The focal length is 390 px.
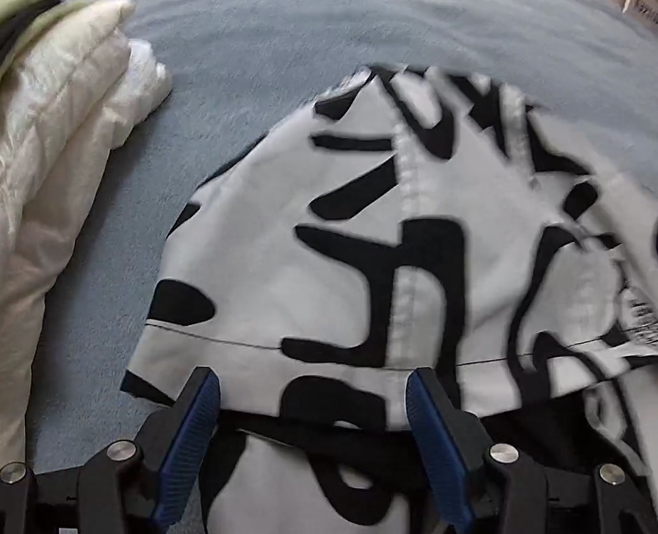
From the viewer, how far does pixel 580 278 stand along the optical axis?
0.156m

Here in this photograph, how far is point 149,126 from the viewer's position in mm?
195

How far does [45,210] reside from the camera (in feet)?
0.444

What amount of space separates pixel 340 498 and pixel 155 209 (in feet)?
0.479

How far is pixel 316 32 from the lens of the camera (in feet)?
0.793

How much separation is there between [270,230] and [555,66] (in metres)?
0.281

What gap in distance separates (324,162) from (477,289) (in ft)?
0.278

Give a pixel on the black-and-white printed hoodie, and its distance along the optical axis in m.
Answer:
(374, 254), 0.153 m

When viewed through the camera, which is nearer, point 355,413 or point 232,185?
point 355,413

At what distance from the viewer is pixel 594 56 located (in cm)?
28.4

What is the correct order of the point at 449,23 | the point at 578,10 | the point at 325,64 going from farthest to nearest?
the point at 578,10 → the point at 449,23 → the point at 325,64

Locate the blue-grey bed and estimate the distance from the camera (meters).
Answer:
[342,25], 0.249 meters

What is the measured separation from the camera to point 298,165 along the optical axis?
6.55 inches

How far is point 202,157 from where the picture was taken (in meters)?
0.182

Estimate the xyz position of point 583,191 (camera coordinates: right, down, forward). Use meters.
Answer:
(0.138, -0.041, 0.177)

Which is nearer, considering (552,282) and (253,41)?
(552,282)

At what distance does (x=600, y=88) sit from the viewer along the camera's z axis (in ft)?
0.822

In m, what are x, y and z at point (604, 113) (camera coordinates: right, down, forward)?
(0.215, -0.119, 0.231)

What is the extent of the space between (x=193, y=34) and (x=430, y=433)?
287 millimetres
